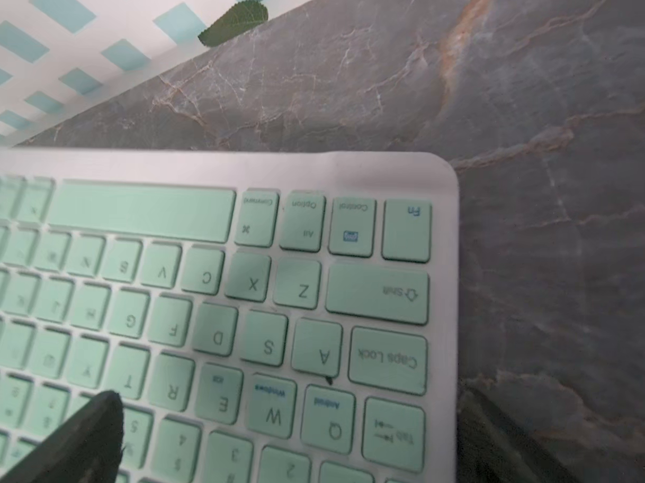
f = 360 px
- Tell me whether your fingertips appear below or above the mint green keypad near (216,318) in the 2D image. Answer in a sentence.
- The fingertips appear below the mint green keypad near (216,318) in the 2D image.
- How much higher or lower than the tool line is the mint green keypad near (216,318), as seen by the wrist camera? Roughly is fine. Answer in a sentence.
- The up/down offset of the mint green keypad near (216,318) from the tool axis, in the end effector's frame, is 6 mm up.
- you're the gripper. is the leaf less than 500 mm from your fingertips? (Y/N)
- Y
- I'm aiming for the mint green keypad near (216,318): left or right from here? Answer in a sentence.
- To center on the mint green keypad near (216,318), the arm must translate left.
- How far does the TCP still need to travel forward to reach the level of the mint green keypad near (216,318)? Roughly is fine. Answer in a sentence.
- Only counting the approach direction, the mint green keypad near (216,318) is forward of the fingertip plane by 30 mm.
